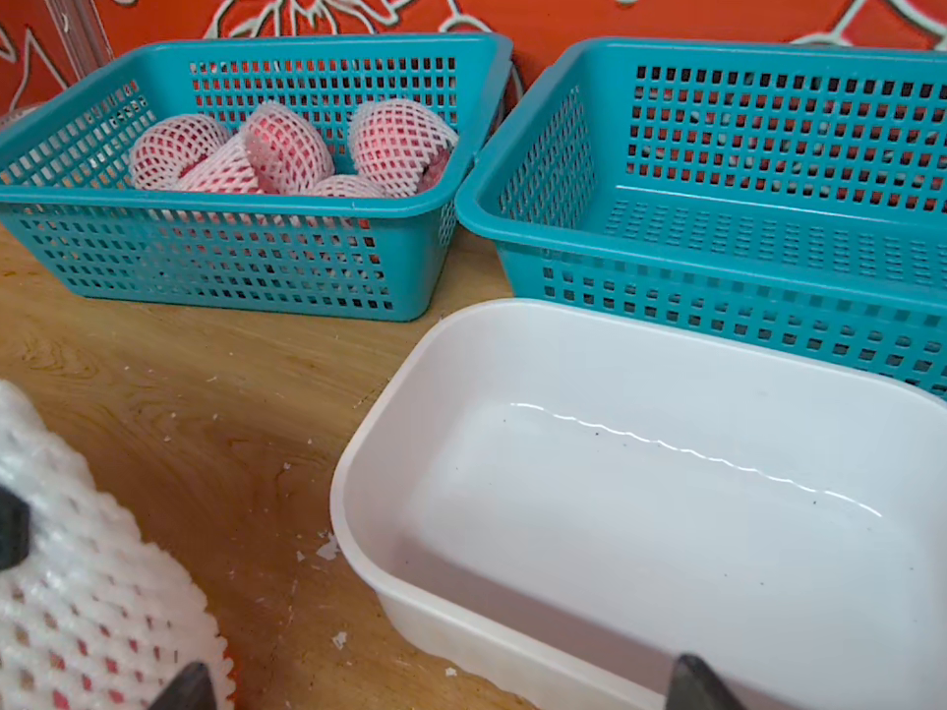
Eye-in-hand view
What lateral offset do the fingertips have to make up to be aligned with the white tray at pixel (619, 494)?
8.4 centimetres right

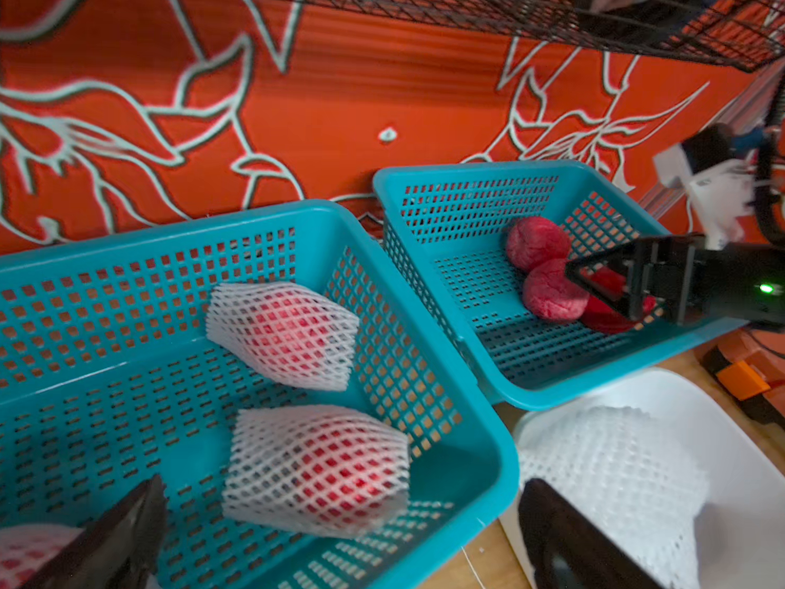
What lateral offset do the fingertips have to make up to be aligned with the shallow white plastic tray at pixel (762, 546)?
35.5 centimetres right

